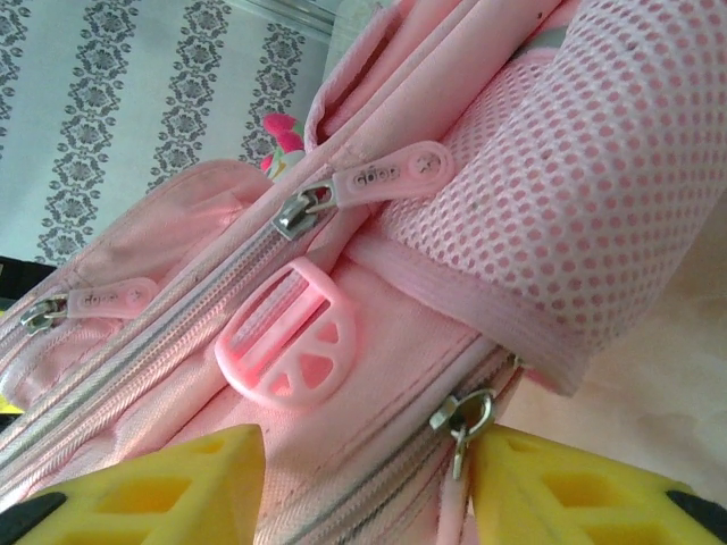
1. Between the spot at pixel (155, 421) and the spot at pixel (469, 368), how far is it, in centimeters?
About 8.0 cm
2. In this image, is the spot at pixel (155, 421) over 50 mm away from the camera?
Yes
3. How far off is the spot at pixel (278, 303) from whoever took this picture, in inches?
About 4.0 in
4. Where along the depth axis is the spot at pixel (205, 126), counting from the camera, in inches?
About 30.0 in
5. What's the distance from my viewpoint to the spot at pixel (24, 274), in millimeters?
About 265 mm
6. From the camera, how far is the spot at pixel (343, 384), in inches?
About 3.7 in
